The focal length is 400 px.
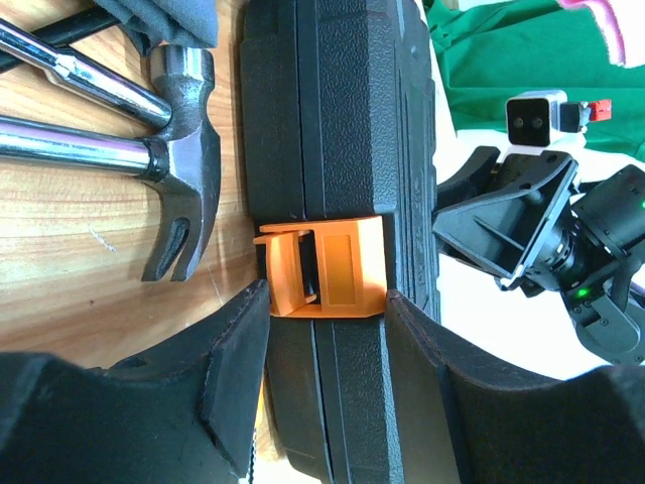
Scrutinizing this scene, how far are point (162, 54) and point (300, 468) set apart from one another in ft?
0.620

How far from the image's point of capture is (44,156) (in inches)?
3.43

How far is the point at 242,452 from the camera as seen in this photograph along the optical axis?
0.335 feet

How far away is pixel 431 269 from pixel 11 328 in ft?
0.678

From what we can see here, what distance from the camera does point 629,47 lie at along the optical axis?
0.706ft

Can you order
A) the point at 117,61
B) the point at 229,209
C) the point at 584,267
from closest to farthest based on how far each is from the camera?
1. the point at 117,61
2. the point at 229,209
3. the point at 584,267

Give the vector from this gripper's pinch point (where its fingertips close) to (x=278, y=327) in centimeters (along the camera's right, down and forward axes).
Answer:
(-2.1, 1.7, 2.4)

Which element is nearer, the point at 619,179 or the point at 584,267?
the point at 619,179

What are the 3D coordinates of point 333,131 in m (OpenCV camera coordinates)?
(0.002, -0.042, 0.146)

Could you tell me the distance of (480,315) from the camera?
745 millimetres

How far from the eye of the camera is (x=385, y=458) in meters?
0.171

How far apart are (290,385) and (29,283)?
11.5cm

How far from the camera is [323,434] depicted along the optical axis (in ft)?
0.583

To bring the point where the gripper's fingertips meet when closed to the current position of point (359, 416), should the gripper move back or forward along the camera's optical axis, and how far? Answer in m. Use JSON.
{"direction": "forward", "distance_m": 0.020}

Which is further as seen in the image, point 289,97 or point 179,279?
point 289,97

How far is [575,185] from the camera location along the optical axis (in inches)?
11.61

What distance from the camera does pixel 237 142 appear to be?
17.2 centimetres

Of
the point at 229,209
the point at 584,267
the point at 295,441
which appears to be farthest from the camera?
the point at 584,267

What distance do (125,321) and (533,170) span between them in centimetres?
28.0

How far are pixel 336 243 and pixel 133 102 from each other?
0.262 ft

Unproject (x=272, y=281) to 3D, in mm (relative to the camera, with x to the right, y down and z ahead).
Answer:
(-21, 13, 147)

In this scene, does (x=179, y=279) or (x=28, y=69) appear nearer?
(x=28, y=69)

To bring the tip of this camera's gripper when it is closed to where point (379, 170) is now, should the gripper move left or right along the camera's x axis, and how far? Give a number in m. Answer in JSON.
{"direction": "right", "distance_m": 0.019}

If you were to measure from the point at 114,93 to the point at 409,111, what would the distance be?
0.413 ft

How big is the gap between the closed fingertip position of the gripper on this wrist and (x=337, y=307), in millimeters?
7

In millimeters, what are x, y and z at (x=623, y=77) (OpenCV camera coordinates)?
(333, -190, 439)

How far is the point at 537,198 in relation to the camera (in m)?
0.281
